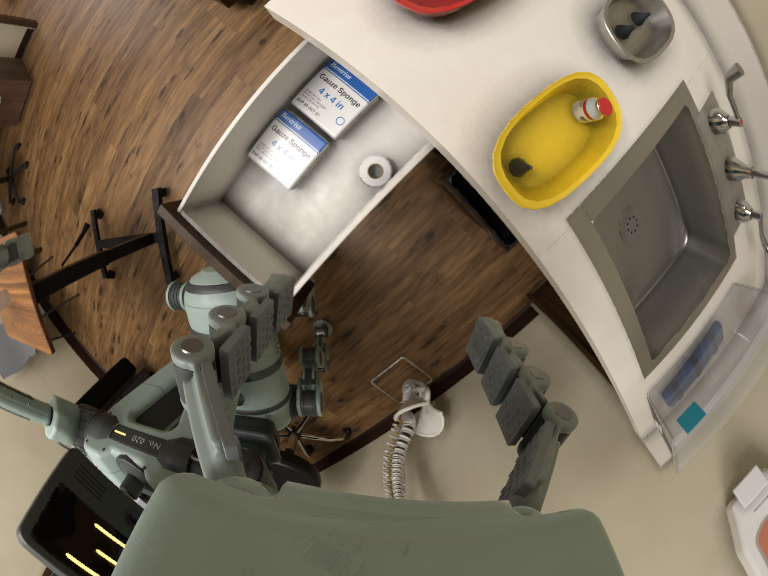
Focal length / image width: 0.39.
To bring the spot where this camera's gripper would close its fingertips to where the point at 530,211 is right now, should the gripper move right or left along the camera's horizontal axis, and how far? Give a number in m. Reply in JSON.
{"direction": "right", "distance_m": 0.167}

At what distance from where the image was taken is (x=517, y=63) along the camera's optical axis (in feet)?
0.783

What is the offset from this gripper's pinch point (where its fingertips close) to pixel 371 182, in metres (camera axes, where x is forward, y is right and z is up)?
(0.294, -0.020, 0.182)

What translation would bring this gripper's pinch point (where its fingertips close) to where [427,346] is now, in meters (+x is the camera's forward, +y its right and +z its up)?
(1.227, 0.206, -0.259)

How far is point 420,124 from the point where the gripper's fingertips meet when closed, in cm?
22.7

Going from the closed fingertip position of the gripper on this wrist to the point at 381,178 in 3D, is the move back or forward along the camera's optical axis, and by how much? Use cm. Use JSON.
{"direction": "forward", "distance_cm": 29.1}

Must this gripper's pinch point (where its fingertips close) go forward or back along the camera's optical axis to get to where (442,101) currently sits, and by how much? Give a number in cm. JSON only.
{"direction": "forward", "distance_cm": 11.3}

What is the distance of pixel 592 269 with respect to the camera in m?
0.326

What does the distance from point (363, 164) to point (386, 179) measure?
0.043 metres

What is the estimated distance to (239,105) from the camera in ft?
3.184

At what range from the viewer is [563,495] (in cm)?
57.6

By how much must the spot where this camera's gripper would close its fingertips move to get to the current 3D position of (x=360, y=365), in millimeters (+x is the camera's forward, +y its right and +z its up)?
(1271, -116, -363)

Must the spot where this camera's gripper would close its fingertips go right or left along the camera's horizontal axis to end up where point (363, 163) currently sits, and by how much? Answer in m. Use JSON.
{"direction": "left", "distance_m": 0.032}

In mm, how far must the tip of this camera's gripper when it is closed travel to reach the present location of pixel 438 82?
260

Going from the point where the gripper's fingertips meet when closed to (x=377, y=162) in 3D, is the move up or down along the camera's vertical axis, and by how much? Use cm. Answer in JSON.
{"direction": "up", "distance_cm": 21.1}

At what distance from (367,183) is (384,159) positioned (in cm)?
4.6

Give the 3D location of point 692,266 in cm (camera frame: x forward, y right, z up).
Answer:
(39.9, 68.3, 4.8)

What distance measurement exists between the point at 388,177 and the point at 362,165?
0.147 feet

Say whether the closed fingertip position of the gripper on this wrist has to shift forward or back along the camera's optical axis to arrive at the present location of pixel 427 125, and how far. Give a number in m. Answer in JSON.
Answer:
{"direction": "forward", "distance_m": 0.123}

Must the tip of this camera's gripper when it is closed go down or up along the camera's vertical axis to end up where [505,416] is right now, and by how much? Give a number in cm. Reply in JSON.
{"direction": "down", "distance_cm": 3.4}
